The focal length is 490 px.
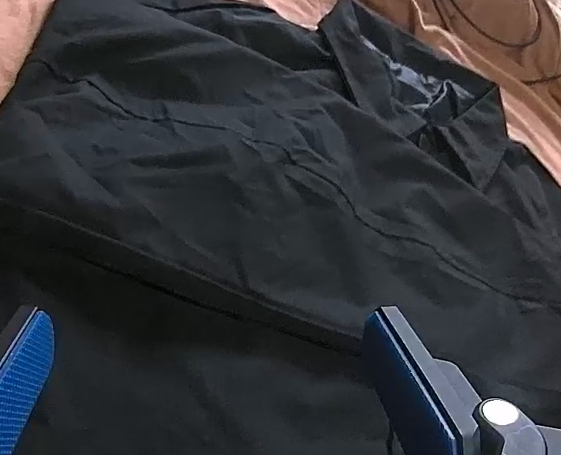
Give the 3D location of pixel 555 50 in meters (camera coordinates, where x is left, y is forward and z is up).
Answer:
(-0.378, 0.548, 0.222)

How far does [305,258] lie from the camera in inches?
8.72

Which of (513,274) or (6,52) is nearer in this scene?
(6,52)

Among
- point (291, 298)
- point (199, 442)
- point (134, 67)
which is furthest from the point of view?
point (134, 67)

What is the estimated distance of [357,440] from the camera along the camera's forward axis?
0.659ft

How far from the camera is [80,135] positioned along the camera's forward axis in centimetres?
19.9

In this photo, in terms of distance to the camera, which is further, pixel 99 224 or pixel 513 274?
pixel 513 274

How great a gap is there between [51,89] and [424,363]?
0.671ft

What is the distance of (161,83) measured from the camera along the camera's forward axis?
244 millimetres

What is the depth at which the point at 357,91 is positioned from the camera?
329mm

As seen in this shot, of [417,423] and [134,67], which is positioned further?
[134,67]

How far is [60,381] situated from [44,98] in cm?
13.0

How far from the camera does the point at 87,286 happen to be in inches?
7.02

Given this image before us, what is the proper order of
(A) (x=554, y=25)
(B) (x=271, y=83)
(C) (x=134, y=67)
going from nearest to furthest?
(C) (x=134, y=67) → (B) (x=271, y=83) → (A) (x=554, y=25)

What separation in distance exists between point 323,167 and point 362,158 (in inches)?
1.79

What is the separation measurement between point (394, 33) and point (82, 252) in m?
0.340

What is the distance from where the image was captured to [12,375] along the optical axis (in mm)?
79

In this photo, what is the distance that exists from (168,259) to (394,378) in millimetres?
119

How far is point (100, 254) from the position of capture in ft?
0.590

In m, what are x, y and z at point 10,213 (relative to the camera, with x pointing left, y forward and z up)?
(0.103, 0.167, 0.004)

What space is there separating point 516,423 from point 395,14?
445 millimetres

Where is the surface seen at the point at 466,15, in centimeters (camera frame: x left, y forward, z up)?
(-23.2, 51.4, 24.4)

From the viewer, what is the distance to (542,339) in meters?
0.298
